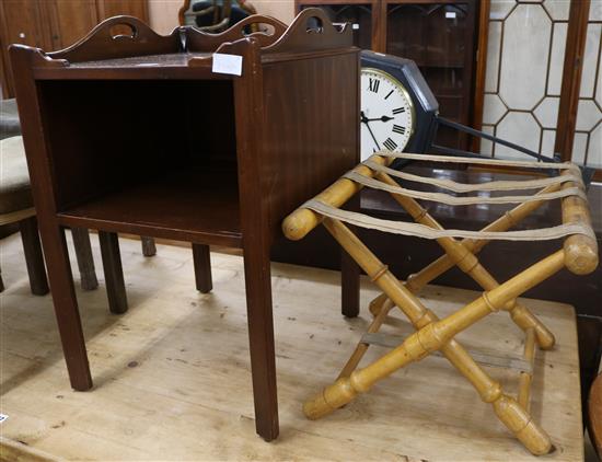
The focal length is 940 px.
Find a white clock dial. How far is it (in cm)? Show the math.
Location: (384, 113)
Endpoints: (380, 70), (386, 148)
Apparent size = √((386 - 380)² + (148 - 70)²) = 78 px
True size ≈ 21.3 cm
Depth = focal length · true size / apparent size = 940 · 21.3 / 78 = 256.7 cm
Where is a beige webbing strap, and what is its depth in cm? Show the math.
Location: (439, 234)
Endpoints: (301, 206), (594, 237)
Apparent size = √((594 - 301)² + (237 - 206)²) = 295 px
True size ≈ 54.6 cm
Depth = focal length · true size / apparent size = 940 · 54.6 / 295 = 174.0 cm
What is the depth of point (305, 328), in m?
2.297
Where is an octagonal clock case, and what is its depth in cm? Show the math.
Location: (395, 105)
Endpoints: (382, 54), (406, 151)
Apparent size = √((406 - 382)² + (151 - 54)²) = 100 px
True size ≈ 27.1 cm
Depth = focal length · true size / apparent size = 940 · 27.1 / 100 = 254.7 cm
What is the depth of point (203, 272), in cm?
249.2
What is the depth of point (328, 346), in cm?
221.0
